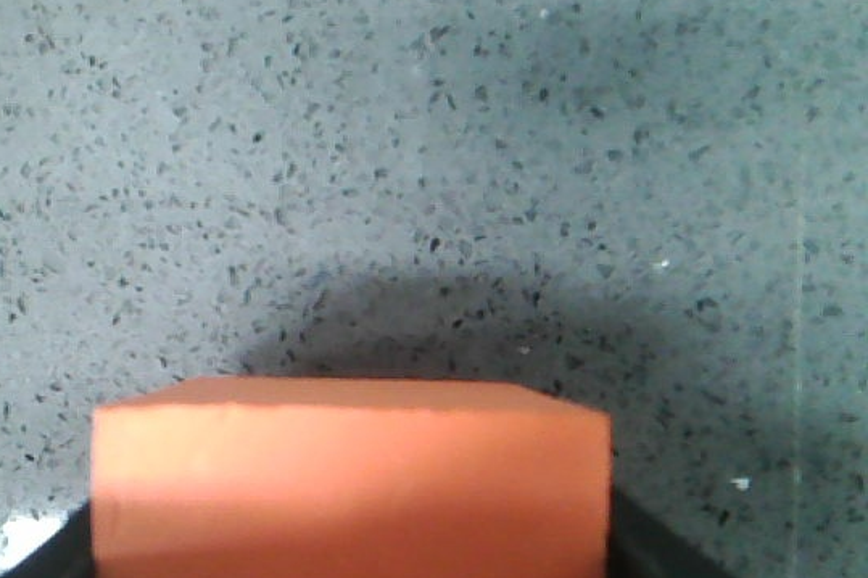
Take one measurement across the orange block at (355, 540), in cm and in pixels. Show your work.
Real span ≈ 5.6 cm
Endpoints: (94, 540), (606, 540)
Span in the image = 606 - 94 = 512 px
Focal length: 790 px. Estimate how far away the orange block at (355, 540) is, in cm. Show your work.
Distance from the camera = focal length * real span / span in the image = 790 * 5.6 / 512 = 8.6 cm
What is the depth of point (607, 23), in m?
0.16
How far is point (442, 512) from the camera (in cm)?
9.1
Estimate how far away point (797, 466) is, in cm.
15.4
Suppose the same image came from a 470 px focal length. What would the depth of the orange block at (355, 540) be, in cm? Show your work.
Distance from the camera = focal length * real span / span in the image = 470 * 5.6 / 512 = 5.1 cm
